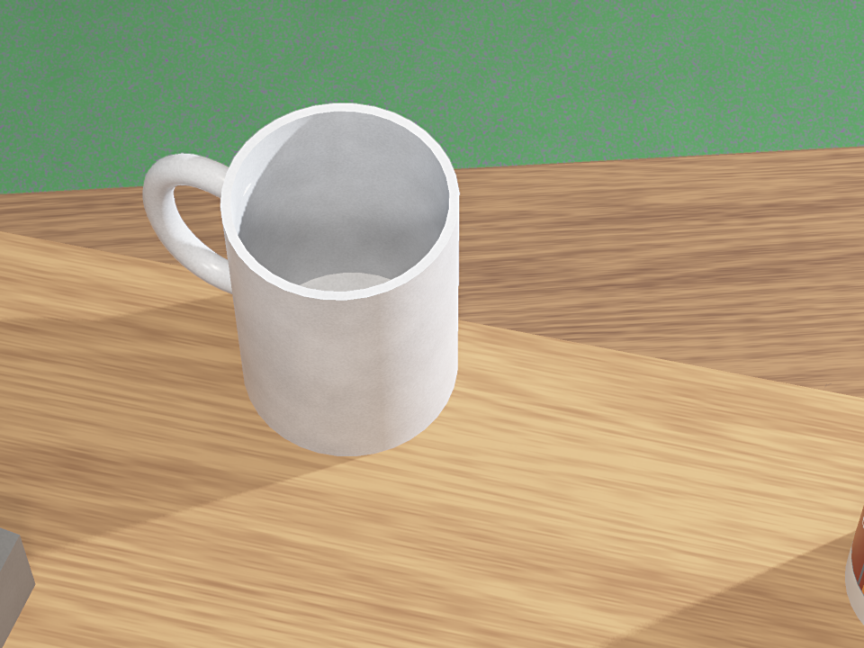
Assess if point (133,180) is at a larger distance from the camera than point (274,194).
Yes.
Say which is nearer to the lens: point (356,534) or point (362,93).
Point (356,534).
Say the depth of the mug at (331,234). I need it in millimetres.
~824 millimetres.
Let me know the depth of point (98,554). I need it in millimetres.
~794 millimetres.
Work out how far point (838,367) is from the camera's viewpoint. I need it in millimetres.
~830 millimetres.
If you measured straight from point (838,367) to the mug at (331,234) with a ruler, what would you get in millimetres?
~176 millimetres.
